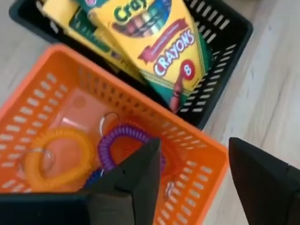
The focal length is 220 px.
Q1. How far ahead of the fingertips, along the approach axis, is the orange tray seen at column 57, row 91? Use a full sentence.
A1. Ignoring sideways offset, the orange tray seen at column 57, row 91 is ahead of the fingertips along the gripper's pointing direction by 7.1 centimeters.

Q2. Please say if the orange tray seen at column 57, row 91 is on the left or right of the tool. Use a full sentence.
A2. Aligning the TCP with the orange tray seen at column 57, row 91 requires a shift to the left.

